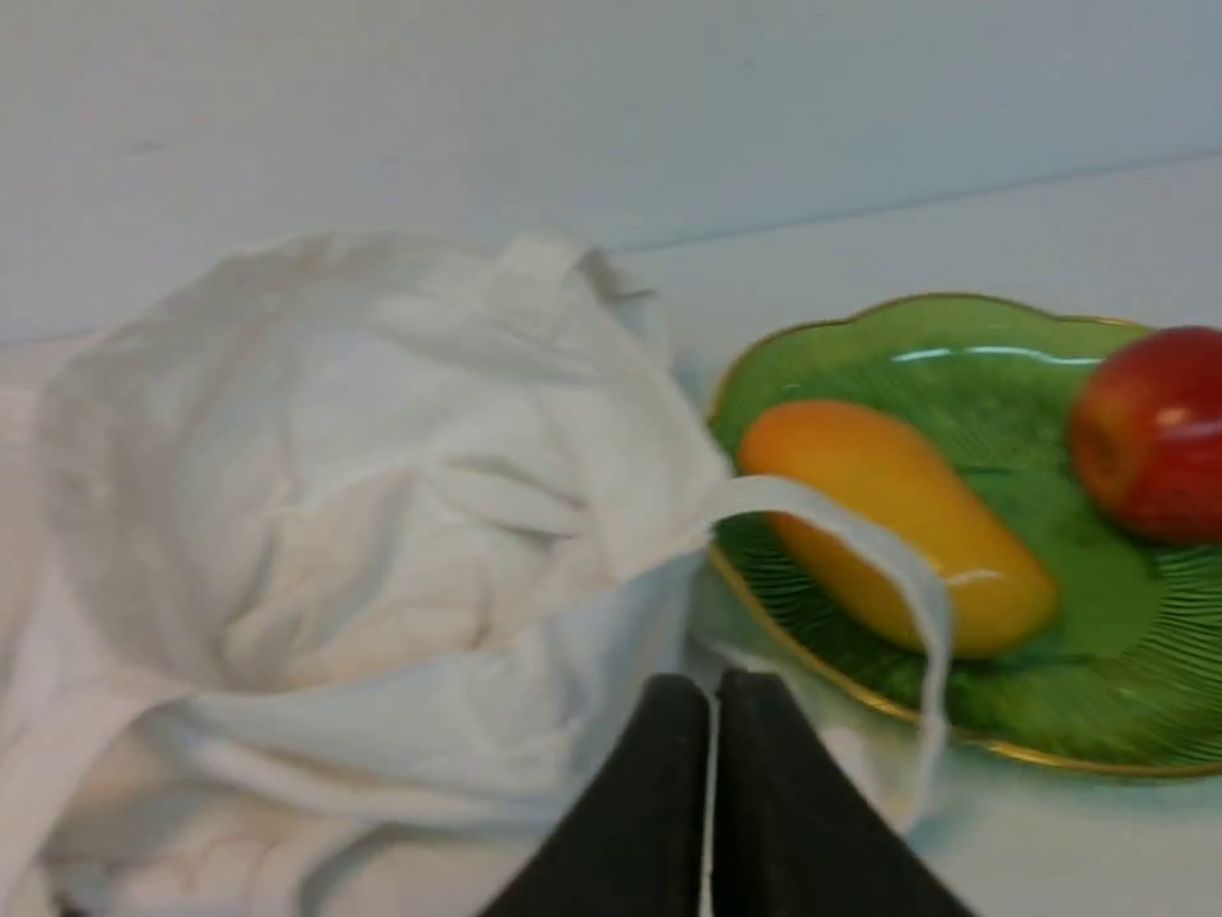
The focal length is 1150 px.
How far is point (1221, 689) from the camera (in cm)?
38.2
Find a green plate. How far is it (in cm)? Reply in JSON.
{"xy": [1218, 651], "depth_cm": 39.8}
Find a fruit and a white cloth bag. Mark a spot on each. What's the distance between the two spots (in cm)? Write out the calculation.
Fruit: pixel (1189, 431), depth ≈ 39.2 cm
White cloth bag: pixel (290, 562), depth ≈ 40.8 cm
Gap across the image ≈ 31.5 cm
Depth gap = 40.8 - 39.2 = 1.6 cm
Straight-line distance = √(gap across the image² + depth gap²) = √(31.5² + 1.6²) = 31.5 cm
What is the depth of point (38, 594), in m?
0.293
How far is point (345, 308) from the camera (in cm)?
40.2
